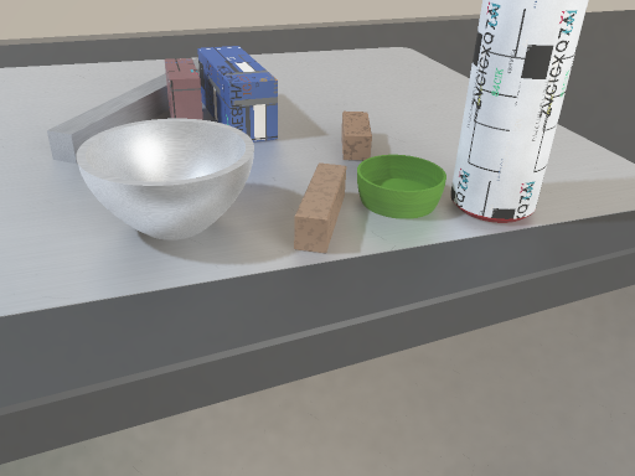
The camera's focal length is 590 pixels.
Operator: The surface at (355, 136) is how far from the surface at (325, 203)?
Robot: Around 4 in
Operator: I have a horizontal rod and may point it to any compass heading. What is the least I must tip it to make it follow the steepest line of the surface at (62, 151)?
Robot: Around 90°
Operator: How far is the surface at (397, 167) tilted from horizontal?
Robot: Around 81°
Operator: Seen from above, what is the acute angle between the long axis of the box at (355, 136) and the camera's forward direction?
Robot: Around 0°
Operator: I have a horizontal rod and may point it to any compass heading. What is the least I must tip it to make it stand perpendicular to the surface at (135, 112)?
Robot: Around 0°
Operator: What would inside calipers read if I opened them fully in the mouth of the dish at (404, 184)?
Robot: Around 2 in
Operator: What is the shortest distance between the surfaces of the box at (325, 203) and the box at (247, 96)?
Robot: Around 4 in
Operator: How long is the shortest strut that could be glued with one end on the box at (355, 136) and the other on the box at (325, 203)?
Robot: Around 2 in
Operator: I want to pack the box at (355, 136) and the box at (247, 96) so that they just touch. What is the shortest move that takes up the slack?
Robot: Around 2 in
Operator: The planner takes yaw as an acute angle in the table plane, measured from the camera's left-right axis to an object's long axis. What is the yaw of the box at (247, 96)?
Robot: Around 68°
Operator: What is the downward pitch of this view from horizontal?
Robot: Around 31°
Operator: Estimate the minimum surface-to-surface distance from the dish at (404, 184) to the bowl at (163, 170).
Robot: Around 3 in
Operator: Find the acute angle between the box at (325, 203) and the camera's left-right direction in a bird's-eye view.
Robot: Around 80°
